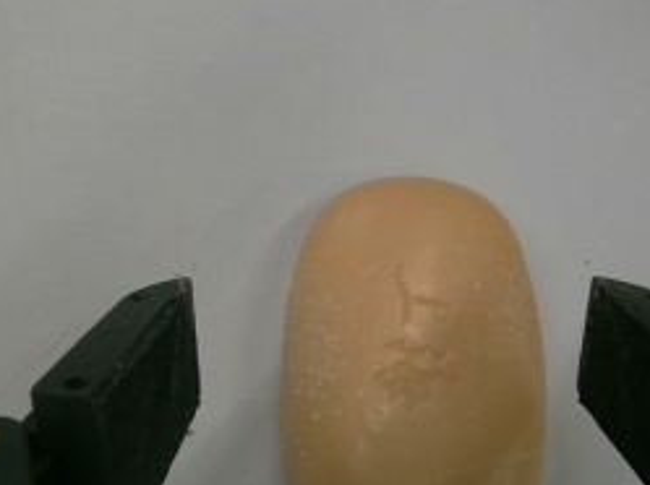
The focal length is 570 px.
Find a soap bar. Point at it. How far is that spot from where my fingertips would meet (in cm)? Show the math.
Where the fingertips would meet: at (380, 319), depth ≈ 11.4 cm
Soap bar: at (413, 340), depth ≈ 12.0 cm
Ahead = object depth − fingertip depth = 12.0 − 11.4 = 0.6 cm
Right of the fingertips ≈ 0.8 cm
Down from the fingertips ≈ 0.5 cm
Distance = √(ahead² + right² + down²) = √(0.6² + 0.8² + 0.5²) = 1.1 cm
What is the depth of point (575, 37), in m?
0.188
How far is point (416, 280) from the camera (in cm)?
12.6
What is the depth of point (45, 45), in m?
0.189
